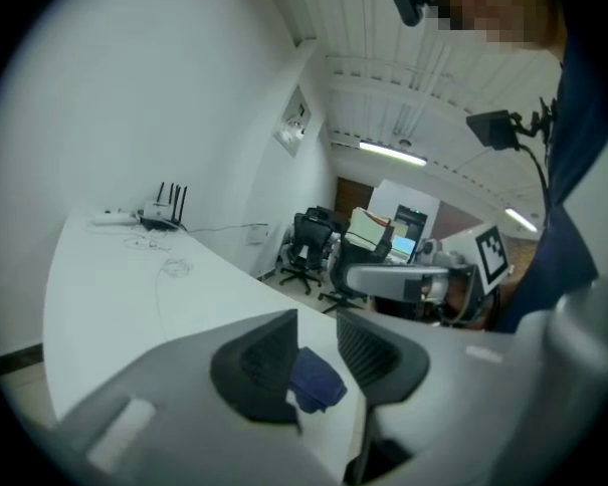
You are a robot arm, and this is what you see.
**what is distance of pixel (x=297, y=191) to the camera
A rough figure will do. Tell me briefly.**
From the viewpoint of this photo, pixel (x=297, y=191) is 76 in away.

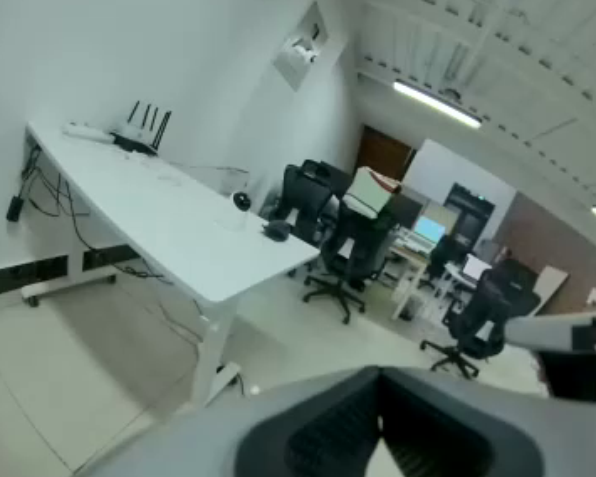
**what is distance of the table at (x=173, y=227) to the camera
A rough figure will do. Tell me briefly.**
From the viewpoint of this photo, the table at (x=173, y=227) is 24 in away.

